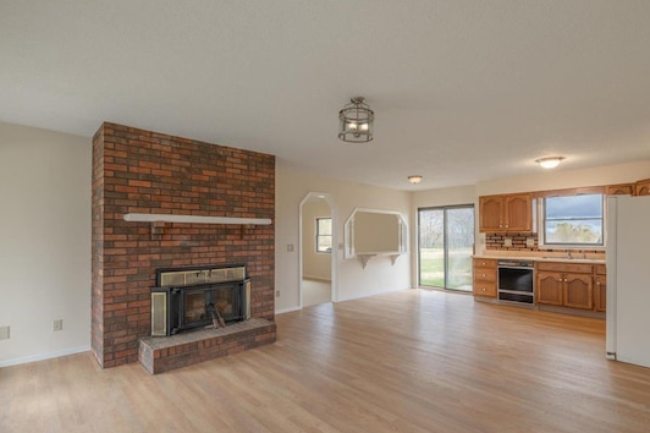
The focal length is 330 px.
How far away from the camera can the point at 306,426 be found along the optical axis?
232cm

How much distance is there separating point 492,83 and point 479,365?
2710 millimetres

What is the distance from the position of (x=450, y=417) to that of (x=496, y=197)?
5.44 m

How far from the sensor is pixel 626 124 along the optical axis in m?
3.44

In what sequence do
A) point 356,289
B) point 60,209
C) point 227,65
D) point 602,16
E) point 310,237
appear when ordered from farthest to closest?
1. point 310,237
2. point 356,289
3. point 60,209
4. point 227,65
5. point 602,16

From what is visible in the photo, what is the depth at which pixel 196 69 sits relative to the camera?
2464 mm

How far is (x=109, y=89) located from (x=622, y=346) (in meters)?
5.54

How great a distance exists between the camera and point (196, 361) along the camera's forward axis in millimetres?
3539

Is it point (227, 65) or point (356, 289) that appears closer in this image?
point (227, 65)

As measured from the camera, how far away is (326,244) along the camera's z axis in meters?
10.1

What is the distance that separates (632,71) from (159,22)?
3180 mm

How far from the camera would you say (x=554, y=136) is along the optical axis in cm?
388

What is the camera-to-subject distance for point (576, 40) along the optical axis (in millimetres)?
2007

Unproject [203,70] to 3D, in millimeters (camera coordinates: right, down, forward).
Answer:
(-868, -1046, 2477)

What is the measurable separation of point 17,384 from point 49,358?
64 centimetres

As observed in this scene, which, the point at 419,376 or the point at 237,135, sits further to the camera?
the point at 237,135

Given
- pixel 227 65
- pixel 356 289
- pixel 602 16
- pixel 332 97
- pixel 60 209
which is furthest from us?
pixel 356 289

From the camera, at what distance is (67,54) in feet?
7.52

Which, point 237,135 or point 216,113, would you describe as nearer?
point 216,113

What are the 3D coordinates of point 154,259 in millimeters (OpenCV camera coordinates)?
(-1923, 501, 3825)

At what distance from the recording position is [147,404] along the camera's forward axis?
2692 mm

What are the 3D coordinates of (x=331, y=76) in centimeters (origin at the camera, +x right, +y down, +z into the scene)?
(6, -104, 252)

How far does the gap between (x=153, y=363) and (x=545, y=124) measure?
15.5 feet
